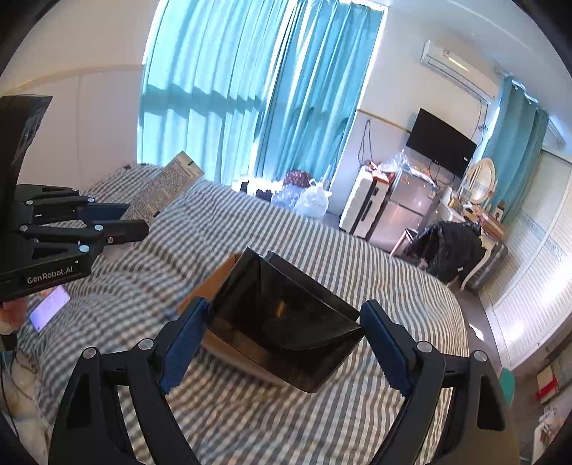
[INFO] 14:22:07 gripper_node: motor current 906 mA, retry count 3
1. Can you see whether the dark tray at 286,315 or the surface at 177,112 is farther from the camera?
The surface at 177,112, by depth.
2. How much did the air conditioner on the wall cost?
The photo can't tell me that.
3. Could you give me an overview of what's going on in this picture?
A black gripper with blue parts holds a dark, shiny tray-like container above a bed with striped grey and white bedding. Behind the bed is a bright room with blue curtains, a screen and an air conditioner on the wall, and a cluttered desk with a round mirror. Another black and blue gripper reaches in from the left, holding a flat greyish-brown object.
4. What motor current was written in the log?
906 mA
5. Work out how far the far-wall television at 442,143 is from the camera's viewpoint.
About 160cm.
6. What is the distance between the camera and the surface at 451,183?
That's 179cm.
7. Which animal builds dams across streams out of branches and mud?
Beavers build dams from branches and mud.
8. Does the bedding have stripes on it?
Yes, the bedding is striped.
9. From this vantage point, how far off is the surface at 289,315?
The depth is 10cm.
